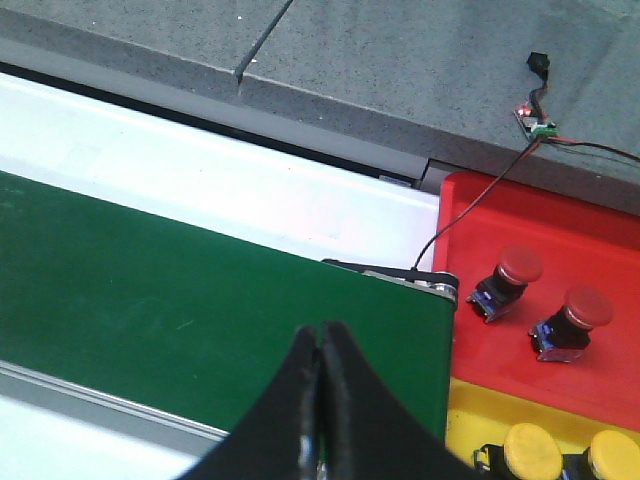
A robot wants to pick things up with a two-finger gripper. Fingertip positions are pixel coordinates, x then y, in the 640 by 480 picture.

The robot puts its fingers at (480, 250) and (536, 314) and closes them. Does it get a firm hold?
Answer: Yes

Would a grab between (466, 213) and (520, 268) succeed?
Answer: No

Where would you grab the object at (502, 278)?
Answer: [[478, 262], [537, 301]]

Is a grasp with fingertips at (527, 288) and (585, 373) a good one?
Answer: No

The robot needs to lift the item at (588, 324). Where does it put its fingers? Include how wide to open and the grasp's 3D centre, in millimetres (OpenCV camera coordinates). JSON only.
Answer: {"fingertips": [[530, 319], [616, 330]], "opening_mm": 75, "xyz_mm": [218, 82, 421]}

